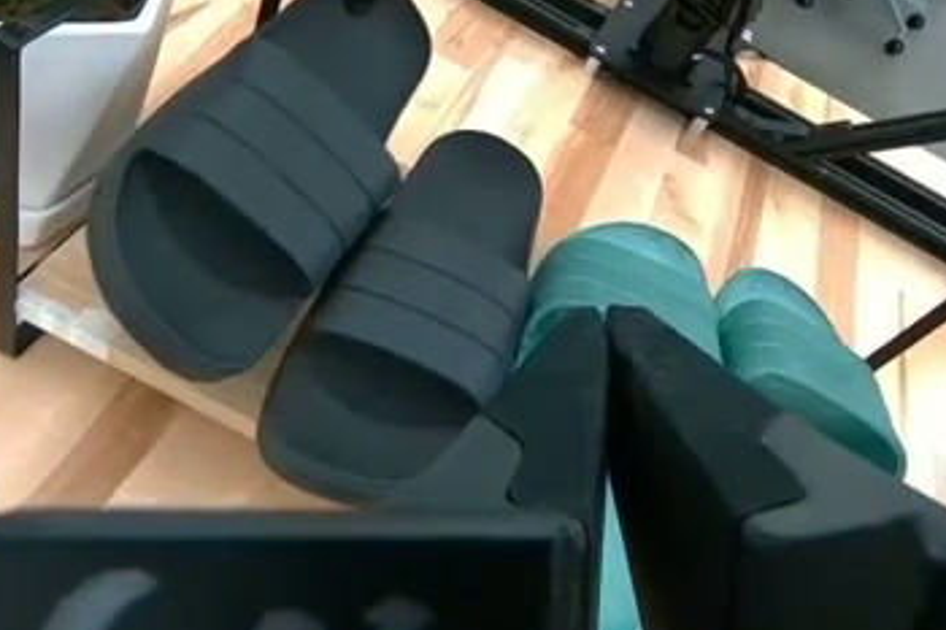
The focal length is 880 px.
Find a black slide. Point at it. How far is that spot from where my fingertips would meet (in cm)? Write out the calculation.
Where the fingertips would meet: pixel (611, 345), depth ≈ 11.0 cm
Black slide: pixel (250, 182), depth ≈ 34.5 cm
Forward = object depth - fingertip depth = 34.5 - 11.0 = 23.5 cm
Right of the fingertips ≈ -12.0 cm
Down from the fingertips ≈ -2.3 cm
Straight-line distance = √(forward² + right² + down²) = √(23.5² + (-12.0)² + (-2.3)²) = 26.5 cm
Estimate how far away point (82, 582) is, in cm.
3.4
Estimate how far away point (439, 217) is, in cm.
44.4
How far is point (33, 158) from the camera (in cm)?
40.0
